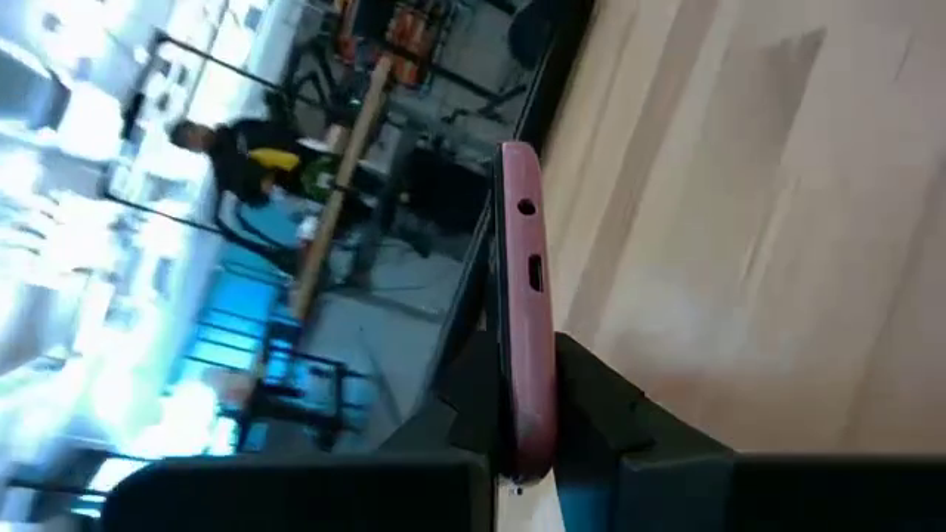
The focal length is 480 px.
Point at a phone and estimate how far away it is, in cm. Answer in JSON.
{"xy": [521, 256], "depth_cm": 9.3}
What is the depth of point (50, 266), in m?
3.354
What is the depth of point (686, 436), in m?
0.061
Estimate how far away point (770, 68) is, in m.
0.197
